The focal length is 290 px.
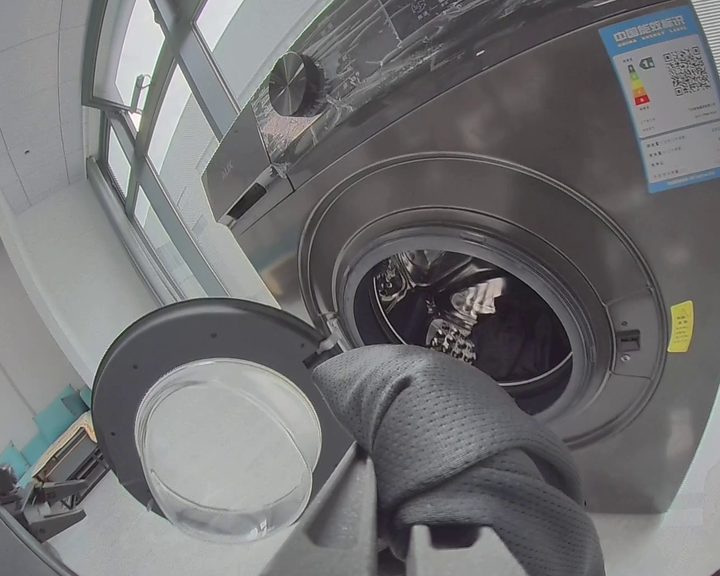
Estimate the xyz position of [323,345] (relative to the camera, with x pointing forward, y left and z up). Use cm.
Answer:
(44.4, 5.7, -8.9)

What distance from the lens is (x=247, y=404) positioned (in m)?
0.385

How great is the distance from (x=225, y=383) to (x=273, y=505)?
246 millimetres

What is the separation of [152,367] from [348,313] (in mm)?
294

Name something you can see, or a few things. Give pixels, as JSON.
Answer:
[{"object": "cloth", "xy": [457, 447]}]

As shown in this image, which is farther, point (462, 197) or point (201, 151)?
point (201, 151)

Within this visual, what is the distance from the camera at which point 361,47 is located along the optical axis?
18.0 cm

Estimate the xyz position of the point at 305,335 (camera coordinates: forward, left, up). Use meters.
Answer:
(0.430, 0.081, -0.071)

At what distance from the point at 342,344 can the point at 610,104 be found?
17.49 inches

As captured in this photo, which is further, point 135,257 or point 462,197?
point 135,257

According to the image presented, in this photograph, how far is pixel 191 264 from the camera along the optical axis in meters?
2.520

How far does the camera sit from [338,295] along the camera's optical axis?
0.397 meters

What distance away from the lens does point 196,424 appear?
0.380 meters

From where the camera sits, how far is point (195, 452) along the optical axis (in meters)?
0.385

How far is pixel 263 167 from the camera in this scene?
0.312 meters

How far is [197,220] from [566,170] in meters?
2.580

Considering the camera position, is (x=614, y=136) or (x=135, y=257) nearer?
(x=614, y=136)

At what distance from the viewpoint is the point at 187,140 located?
166.5cm
